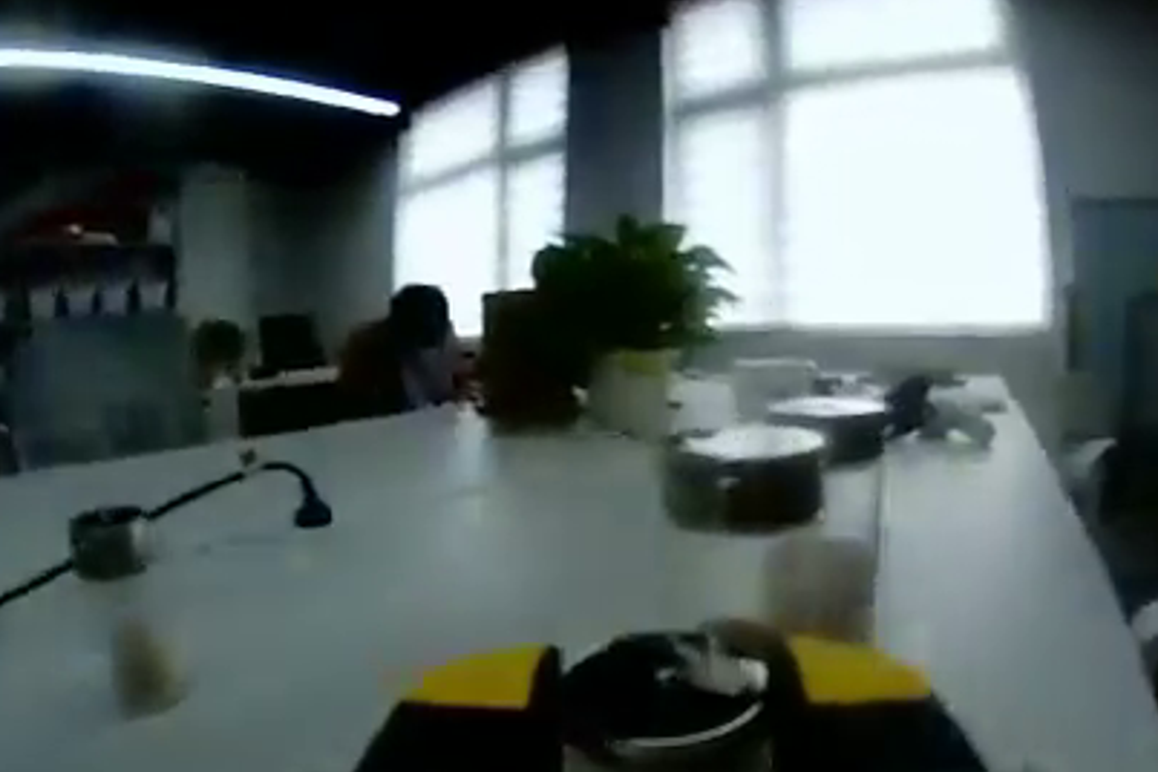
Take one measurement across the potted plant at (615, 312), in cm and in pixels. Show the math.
True span ≈ 31.4 cm
Edges: (580, 382), (661, 223)
Span in the image = sqrt((661 - 580)^2 + (382 - 223)^2) = 178 px
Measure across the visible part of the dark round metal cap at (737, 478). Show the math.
True span ≈ 5.0 cm
Edges: (663, 478), (822, 478)
Span in the image = 822 - 663 = 159 px
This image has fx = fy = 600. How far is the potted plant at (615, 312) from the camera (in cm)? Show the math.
Depth = focal length * true span / span in the image = 600 * 31.4 / 178 = 105.8 cm
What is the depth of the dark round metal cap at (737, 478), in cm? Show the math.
Depth = focal length * true span / span in the image = 600 * 5.0 / 159 = 18.9 cm
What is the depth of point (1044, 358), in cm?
205.0
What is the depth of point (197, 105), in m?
3.165
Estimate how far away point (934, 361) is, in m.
2.291
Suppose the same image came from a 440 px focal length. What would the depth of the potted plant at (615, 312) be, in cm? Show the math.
Depth = focal length * true span / span in the image = 440 * 31.4 / 178 = 77.6 cm
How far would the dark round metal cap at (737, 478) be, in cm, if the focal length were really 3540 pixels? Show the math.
Depth = focal length * true span / span in the image = 3540 * 5.0 / 159 = 111.3 cm
